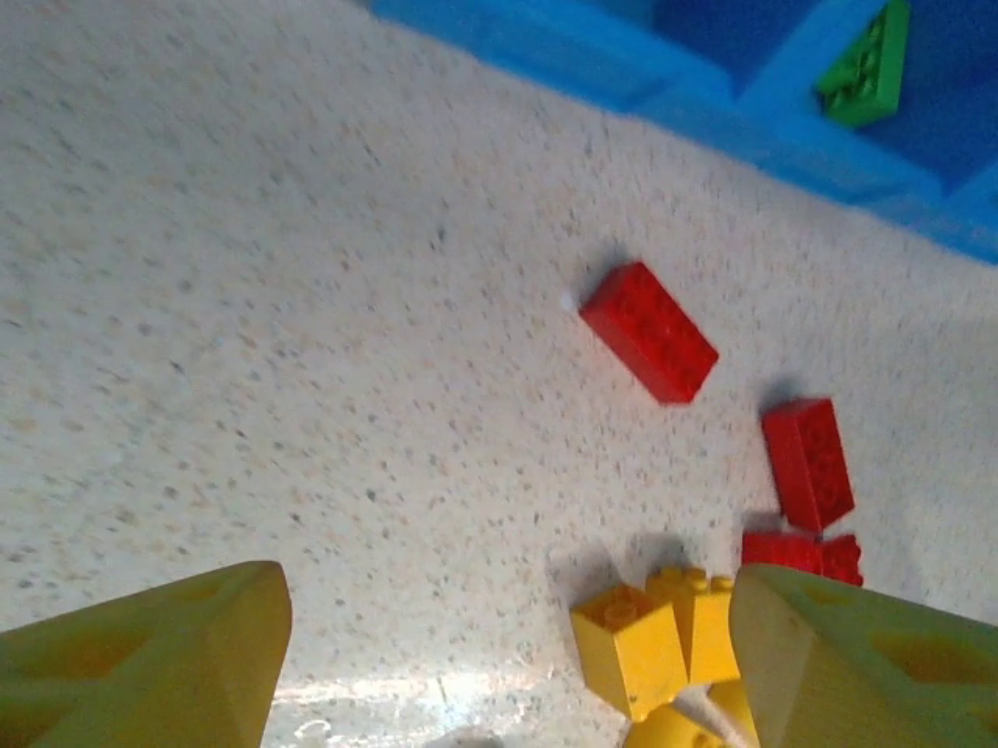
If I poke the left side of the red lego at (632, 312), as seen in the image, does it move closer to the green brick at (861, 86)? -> yes
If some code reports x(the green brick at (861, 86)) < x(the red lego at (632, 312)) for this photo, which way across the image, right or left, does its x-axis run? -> left
